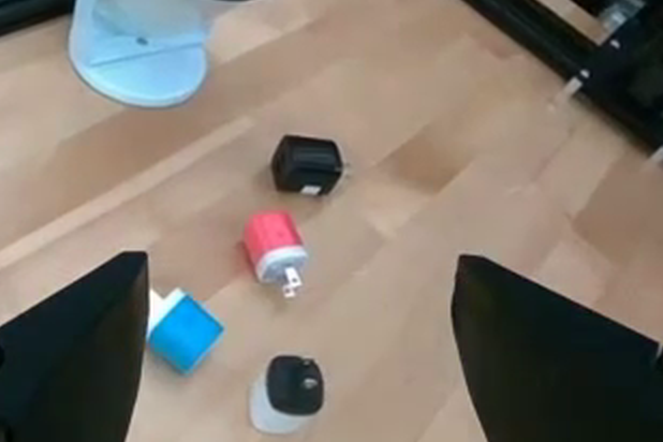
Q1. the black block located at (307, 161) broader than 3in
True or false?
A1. False.

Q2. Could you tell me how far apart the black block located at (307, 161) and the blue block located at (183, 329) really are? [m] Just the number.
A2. 0.163

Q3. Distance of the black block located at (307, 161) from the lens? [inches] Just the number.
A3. 18.8

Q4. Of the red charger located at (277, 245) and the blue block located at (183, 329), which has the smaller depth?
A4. blue block

